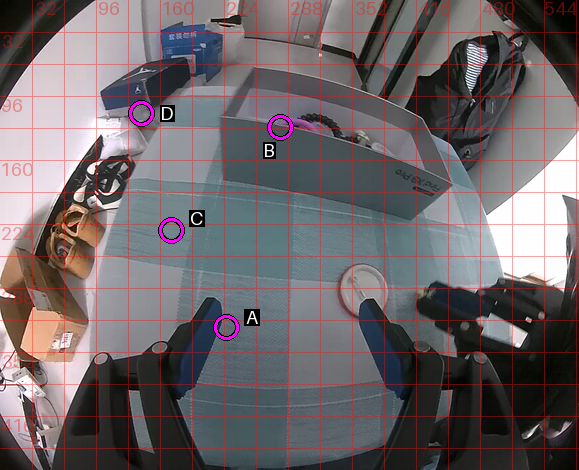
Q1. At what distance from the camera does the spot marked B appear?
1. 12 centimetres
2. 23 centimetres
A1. 1

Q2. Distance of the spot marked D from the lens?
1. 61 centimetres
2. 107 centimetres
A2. 1

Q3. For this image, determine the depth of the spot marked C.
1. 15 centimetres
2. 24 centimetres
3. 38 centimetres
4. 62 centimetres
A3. 1

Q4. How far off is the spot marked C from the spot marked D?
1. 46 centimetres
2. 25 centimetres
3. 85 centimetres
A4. 3

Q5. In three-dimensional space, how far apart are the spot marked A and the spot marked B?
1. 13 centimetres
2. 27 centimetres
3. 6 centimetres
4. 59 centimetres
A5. 1

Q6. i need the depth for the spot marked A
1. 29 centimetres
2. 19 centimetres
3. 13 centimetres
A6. 3

